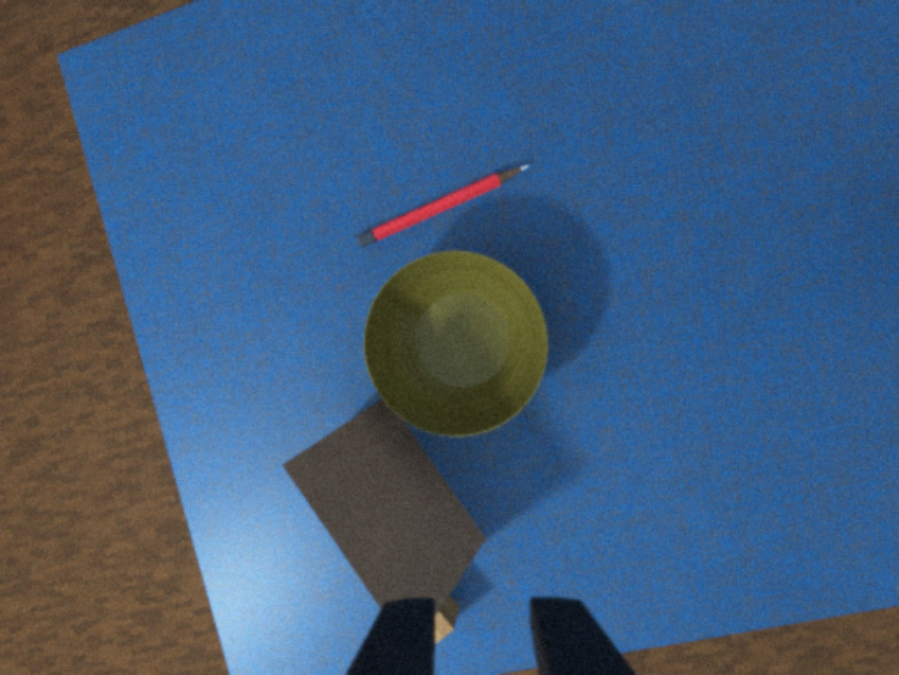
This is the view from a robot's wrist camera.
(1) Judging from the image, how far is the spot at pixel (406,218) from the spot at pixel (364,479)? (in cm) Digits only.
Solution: 20.0
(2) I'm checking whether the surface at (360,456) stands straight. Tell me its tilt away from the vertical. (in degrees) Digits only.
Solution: 19
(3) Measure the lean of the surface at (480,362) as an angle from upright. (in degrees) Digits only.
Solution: 90
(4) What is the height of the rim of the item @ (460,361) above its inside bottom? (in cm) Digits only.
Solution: 4.7
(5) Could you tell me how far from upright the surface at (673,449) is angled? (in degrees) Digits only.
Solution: 90
